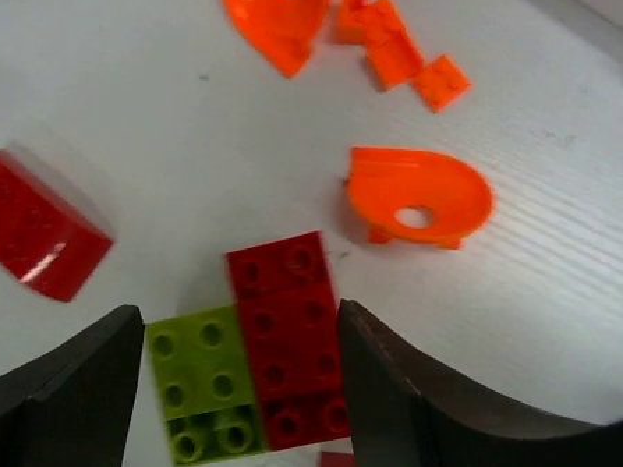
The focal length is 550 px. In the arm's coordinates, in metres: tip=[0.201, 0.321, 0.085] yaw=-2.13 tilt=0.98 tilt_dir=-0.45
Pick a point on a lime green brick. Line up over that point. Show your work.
Lime green brick: pixel (197, 351)
Where the gripper would land: (251, 313)
Offset right in the image ≈ -0.017 m
Offset up in the image ≈ -0.012 m
Image right, in the arm's axes = (cos(yaw), sin(yaw)) = (cos(-2.13), sin(-2.13)) = (-0.531, -0.848)
Image up, in the arm's axes = (-sin(yaw), cos(yaw)) = (0.848, -0.531)
Move = offset right * image right + offset up * image up = -0.017 * (-0.531, -0.848) + (-0.012) * (0.848, -0.531) = (-0.001, 0.021) m
Target = tip + move = (0.201, 0.321) + (-0.001, 0.021) = (0.200, 0.342) m
Length of the move = sqrt((-0.001)^2 + 0.021^2) = 0.021 m
Lined up before the move (within 0.02 m)? 0.021 >= 0.02, so no
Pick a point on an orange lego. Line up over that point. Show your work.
Orange lego: pixel (392, 183)
Where the gripper would land: (251, 313)
Offset right in the image ≈ 0.046 m
Offset up in the image ≈ 0.045 m
Image right, in the arm's axes = (cos(yaw), sin(yaw)) = (cos(-2.13), sin(-2.13)) = (-0.531, -0.848)
Image up, in the arm's axes = (-sin(yaw), cos(yaw)) = (0.848, -0.531)
Move = offset right * image right + offset up * image up = 0.046 * (-0.531, -0.848) + 0.045 * (0.848, -0.531) = (0.014, -0.063) m
Target = tip + move = (0.201, 0.321) + (0.014, -0.063) = (0.215, 0.258) m
Length of the move = sqrt(0.014^2 + (-0.063)^2) = 0.065 m
Lined up before the move (within 0.02 m)? 0.065 >= 0.02, so no
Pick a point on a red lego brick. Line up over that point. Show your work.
Red lego brick: pixel (39, 239)
Where the gripper would land: (251, 313)
Offset right in the image ≈ -0.083 m
Offset up in the image ≈ 0.027 m
Image right, in the arm's axes = (cos(yaw), sin(yaw)) = (cos(-2.13), sin(-2.13)) = (-0.531, -0.848)
Image up, in the arm's axes = (-sin(yaw), cos(yaw)) = (0.848, -0.531)
Move = offset right * image right + offset up * image up = -0.083 * (-0.531, -0.848) + 0.027 * (0.848, -0.531) = (0.067, 0.056) m
Target = tip + move = (0.201, 0.321) + (0.067, 0.056) = (0.268, 0.377) m
Length of the move = sqrt(0.067^2 + 0.056^2) = 0.087 m
Lined up before the move (within 0.02 m)? 0.087 >= 0.02, so no
